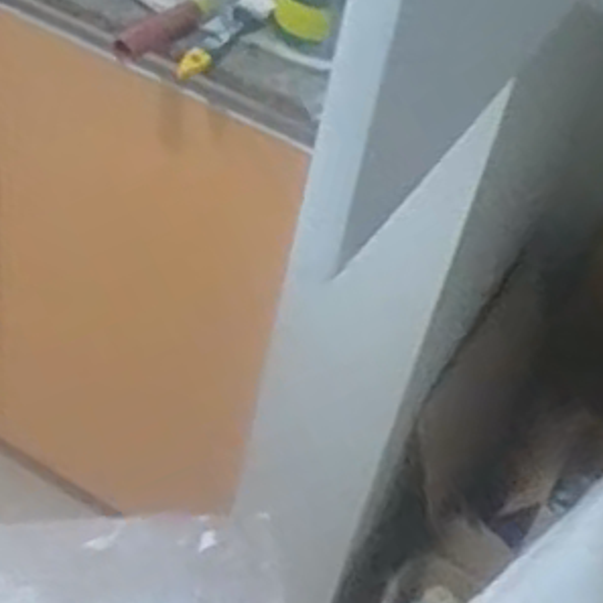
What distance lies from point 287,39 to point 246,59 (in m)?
0.049

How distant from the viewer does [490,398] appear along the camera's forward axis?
1.700 metres

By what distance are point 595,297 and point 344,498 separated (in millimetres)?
525

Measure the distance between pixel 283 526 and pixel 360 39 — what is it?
775mm

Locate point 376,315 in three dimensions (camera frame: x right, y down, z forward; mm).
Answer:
(68, 12, 1115)

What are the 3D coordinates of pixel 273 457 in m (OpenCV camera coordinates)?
(-0.030, 0.156, 1.226)

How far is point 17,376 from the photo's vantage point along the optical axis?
190.2 centimetres

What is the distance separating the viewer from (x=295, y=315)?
112.7cm

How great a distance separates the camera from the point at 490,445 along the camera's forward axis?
5.599 feet

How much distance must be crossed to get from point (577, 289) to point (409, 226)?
63.2 cm

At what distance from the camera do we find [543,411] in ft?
5.509

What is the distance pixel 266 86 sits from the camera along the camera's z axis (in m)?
1.032

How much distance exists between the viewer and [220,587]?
102.7cm

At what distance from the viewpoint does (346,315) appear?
3.676ft

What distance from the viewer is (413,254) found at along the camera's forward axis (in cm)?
106.3

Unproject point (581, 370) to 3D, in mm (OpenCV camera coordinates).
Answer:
(368, 89, 1647)
